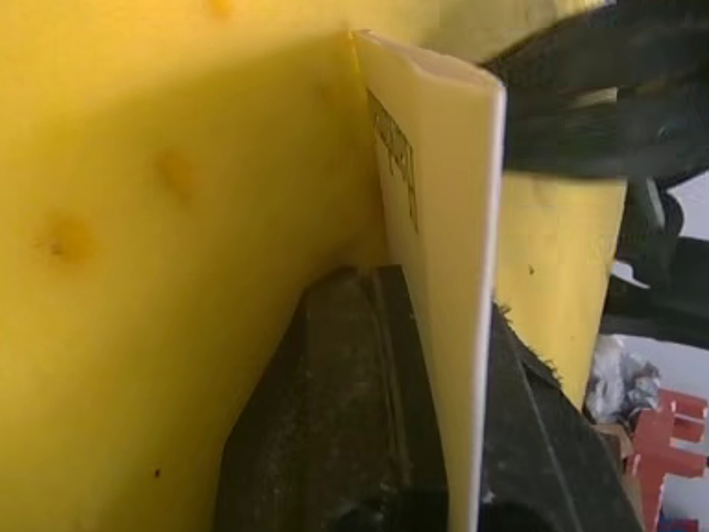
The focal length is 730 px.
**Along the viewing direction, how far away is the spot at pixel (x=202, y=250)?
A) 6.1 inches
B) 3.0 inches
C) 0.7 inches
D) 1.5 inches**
B

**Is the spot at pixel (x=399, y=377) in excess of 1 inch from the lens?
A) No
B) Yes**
B

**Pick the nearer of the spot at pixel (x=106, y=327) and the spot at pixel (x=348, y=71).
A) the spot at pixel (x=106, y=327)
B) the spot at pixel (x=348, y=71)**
A

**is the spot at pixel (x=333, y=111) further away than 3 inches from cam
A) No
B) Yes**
B

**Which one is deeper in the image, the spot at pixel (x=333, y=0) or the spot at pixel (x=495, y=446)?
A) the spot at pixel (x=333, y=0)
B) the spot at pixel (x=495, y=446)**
A

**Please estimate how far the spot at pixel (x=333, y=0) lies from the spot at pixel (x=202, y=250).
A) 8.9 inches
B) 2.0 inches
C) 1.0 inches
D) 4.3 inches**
B

